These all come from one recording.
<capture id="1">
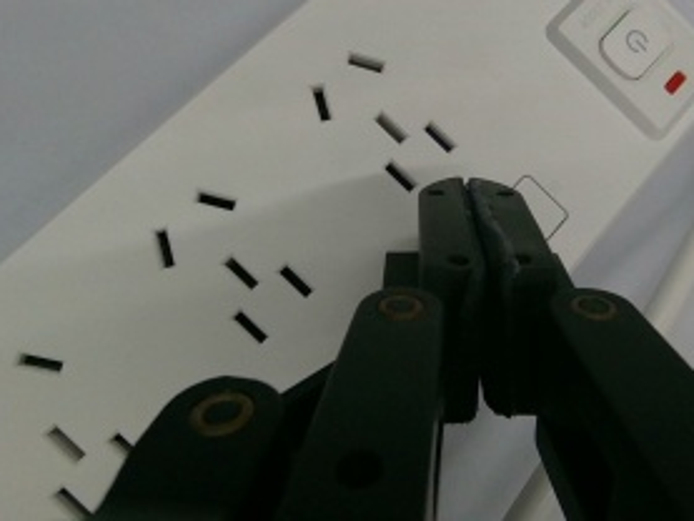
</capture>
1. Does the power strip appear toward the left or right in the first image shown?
right
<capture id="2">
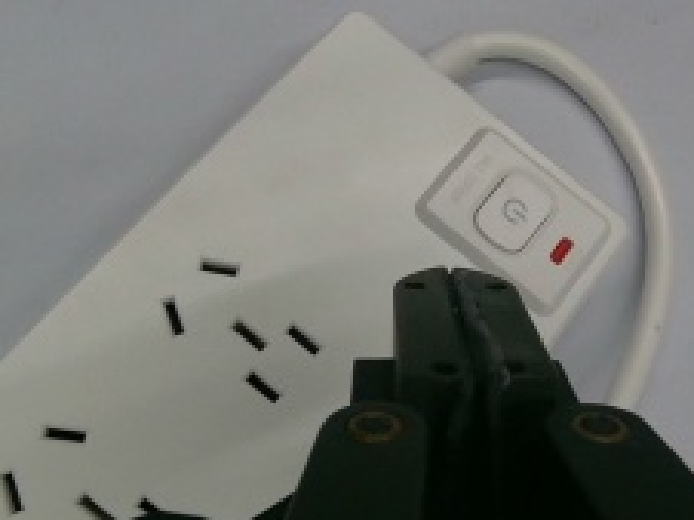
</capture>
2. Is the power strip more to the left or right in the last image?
left
